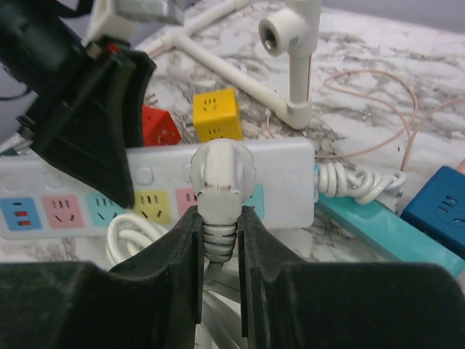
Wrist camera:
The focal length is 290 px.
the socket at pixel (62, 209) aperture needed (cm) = 3.3
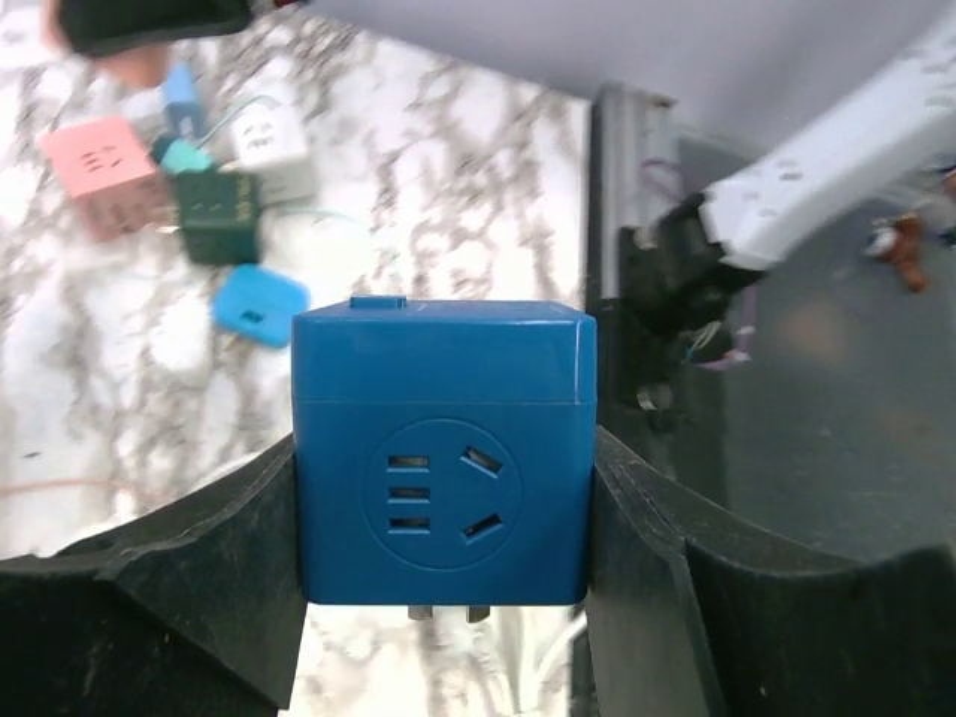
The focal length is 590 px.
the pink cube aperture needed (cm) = 6.1
